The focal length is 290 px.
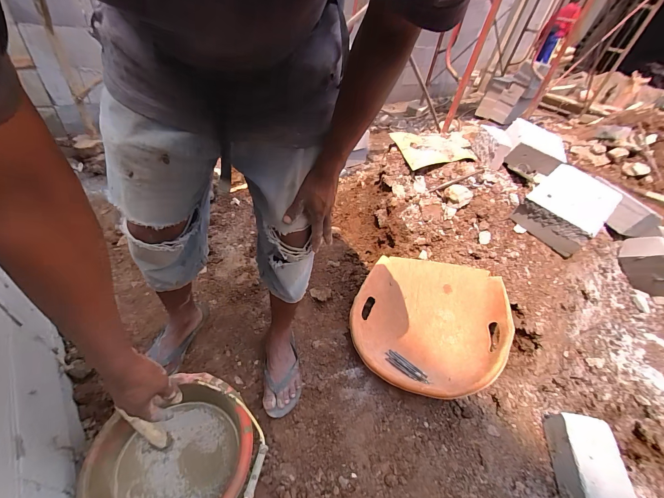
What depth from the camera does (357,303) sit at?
970 mm

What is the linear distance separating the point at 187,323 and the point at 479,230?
0.982m

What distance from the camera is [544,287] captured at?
900mm

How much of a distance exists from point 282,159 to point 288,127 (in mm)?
52

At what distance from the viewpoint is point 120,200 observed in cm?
51.8

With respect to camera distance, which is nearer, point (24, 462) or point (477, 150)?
point (24, 462)

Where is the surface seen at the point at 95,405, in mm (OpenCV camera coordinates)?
(-611, 405, 752)

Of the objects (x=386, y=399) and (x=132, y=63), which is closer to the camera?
(x=132, y=63)

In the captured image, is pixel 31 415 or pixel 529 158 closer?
pixel 31 415

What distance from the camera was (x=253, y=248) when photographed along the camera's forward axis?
118.4 centimetres

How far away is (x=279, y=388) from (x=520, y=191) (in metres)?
1.079

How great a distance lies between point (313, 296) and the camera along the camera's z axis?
41.89 inches

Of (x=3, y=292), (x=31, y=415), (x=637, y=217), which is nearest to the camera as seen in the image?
(x=31, y=415)

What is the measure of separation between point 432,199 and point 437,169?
6.82 inches

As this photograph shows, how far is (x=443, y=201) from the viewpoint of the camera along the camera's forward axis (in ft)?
3.537

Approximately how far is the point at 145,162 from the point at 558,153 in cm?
138.9

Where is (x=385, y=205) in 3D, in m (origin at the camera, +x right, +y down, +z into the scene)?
(0.220, -0.179, 1.191)

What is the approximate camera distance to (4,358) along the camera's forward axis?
20.29 inches

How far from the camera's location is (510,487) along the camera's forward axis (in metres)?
0.704

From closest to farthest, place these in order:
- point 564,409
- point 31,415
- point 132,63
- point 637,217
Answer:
point 132,63 → point 31,415 → point 564,409 → point 637,217

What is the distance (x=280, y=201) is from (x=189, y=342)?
61.4 cm

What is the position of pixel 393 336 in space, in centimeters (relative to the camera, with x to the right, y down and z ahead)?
(20.1, 28.6, 95.2)

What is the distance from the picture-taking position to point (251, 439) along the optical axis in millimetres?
571
